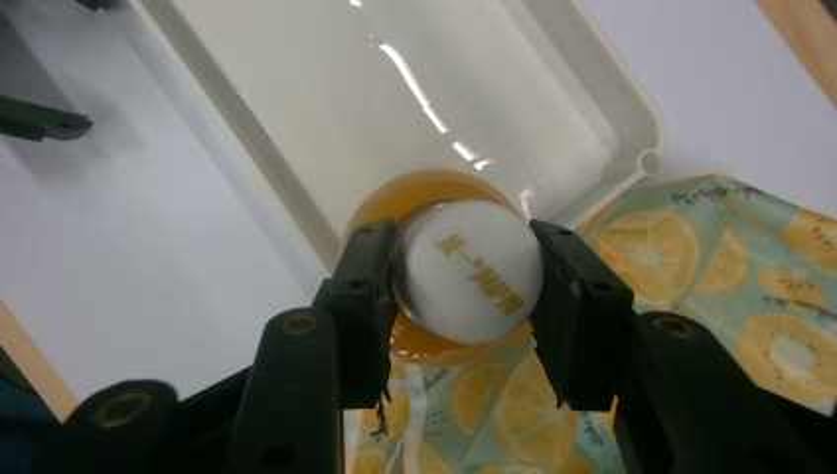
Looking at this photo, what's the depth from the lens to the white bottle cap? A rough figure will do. I'd estimate 4 inches.
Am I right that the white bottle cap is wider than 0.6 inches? Yes
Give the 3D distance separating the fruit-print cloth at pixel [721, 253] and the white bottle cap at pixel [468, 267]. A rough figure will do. Estimated: 8 inches.
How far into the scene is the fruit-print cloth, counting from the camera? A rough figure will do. Maybe 9 inches.
